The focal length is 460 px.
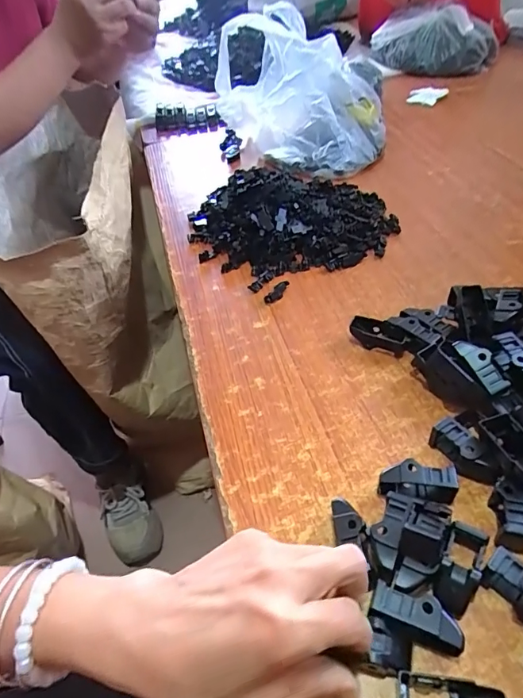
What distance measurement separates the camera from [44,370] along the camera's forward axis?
25.55 inches

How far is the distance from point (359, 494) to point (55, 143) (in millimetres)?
775

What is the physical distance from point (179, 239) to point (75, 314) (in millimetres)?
157

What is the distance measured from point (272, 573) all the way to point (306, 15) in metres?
1.33

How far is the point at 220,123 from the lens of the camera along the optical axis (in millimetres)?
776

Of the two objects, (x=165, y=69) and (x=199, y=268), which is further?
(x=165, y=69)

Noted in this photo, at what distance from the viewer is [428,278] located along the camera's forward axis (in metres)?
0.48

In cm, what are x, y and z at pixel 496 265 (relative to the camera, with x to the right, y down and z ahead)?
(24.8, -8.8, 48.2)

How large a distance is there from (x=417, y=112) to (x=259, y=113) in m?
0.32

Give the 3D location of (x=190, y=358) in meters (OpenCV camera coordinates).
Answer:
(-0.064, 0.009, 0.422)

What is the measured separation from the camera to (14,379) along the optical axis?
64.7 centimetres

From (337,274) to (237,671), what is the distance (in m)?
0.38

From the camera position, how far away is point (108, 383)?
2.117ft

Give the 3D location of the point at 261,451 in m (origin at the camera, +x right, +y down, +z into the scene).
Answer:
(0.000, 0.078, 0.349)

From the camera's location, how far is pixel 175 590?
226 millimetres

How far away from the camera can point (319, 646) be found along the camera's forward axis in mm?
202

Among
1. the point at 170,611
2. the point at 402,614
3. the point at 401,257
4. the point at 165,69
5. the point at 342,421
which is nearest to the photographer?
the point at 170,611

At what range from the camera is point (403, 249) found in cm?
51.5

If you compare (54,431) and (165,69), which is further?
(165,69)

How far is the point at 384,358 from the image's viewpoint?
0.40 meters

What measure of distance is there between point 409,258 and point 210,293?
220mm

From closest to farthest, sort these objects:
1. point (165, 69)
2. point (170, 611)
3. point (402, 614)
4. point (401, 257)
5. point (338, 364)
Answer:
point (170, 611) < point (402, 614) < point (338, 364) < point (401, 257) < point (165, 69)

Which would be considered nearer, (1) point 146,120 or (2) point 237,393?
(2) point 237,393
